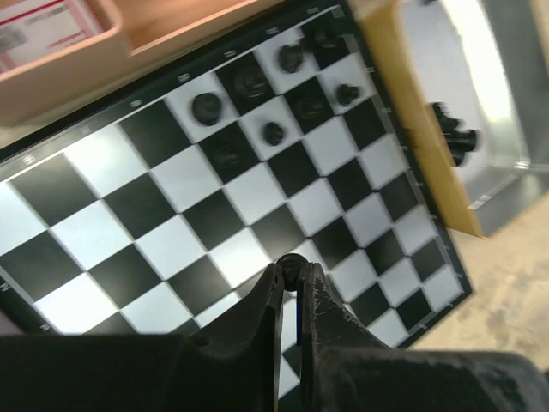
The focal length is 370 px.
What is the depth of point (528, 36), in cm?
28.2
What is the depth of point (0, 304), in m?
0.204
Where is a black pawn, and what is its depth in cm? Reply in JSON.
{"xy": [207, 102], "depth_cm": 22.0}
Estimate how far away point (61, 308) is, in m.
0.215
